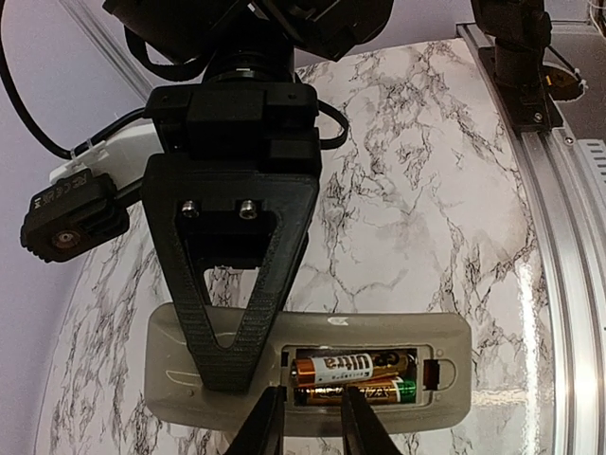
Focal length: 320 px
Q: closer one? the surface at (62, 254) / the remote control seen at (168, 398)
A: the remote control seen at (168, 398)
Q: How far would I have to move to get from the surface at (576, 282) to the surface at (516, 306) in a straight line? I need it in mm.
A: 64 mm
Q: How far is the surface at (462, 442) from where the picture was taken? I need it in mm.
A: 190 mm
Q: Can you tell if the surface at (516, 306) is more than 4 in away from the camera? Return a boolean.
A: true
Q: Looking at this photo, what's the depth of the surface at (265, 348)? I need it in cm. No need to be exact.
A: 11 cm
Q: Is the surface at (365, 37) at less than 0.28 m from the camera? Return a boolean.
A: true
